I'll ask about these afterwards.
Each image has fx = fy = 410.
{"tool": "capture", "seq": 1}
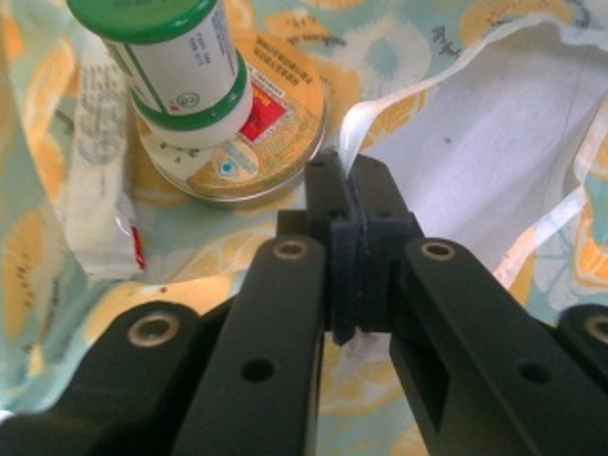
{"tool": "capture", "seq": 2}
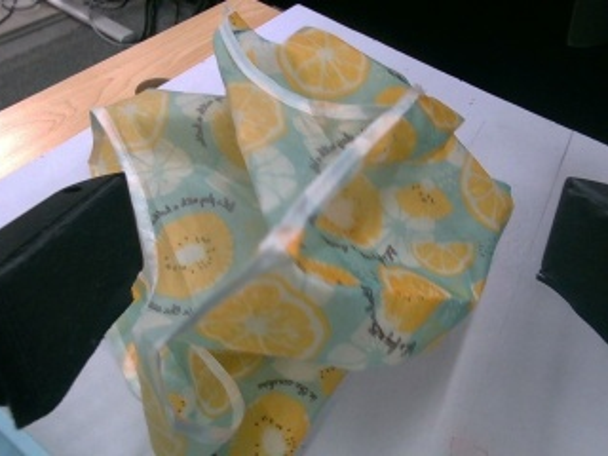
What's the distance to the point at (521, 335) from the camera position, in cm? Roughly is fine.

31 centimetres

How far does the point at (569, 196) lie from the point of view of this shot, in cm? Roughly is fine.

8 centimetres

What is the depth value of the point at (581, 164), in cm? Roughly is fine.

45 centimetres

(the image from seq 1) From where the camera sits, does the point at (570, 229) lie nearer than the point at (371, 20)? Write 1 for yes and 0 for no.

1

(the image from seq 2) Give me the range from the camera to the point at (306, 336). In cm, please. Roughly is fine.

15 centimetres

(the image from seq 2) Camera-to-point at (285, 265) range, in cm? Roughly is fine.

14 centimetres

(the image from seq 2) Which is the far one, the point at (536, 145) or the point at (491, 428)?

the point at (536, 145)

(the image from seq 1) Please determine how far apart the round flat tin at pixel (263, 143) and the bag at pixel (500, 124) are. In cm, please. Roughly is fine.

10 centimetres

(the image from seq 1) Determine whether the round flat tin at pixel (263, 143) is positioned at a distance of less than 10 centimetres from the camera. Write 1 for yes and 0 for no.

0

